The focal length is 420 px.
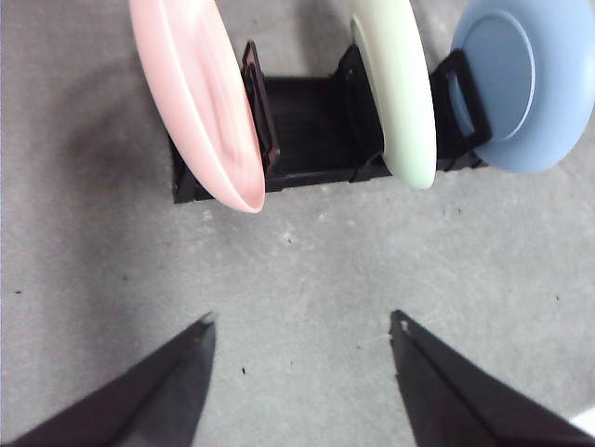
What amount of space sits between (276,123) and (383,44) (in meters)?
0.16

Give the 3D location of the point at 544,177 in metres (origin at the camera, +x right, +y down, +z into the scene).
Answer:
(0.317, -0.062, 0.561)

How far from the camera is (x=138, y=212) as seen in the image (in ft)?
1.17

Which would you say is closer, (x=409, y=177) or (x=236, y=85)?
(x=409, y=177)

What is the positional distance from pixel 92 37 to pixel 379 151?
10.92 inches

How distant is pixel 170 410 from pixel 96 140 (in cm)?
32.5

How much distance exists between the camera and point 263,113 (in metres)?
0.34

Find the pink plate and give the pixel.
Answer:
(200, 102)

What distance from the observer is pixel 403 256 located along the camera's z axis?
44.3cm

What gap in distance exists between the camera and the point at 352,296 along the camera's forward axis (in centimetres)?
41.0

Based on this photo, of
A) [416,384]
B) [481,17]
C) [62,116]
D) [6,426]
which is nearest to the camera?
[416,384]

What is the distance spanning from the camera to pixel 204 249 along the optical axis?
1.212 ft

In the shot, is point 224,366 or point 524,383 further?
point 524,383

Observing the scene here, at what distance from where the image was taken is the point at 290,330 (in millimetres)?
380

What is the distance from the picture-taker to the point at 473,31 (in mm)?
426

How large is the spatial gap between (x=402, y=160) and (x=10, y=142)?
308 mm

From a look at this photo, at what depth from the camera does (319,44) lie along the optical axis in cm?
47.8

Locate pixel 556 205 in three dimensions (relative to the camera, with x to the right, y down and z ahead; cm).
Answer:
(32.9, -2.5, 55.5)
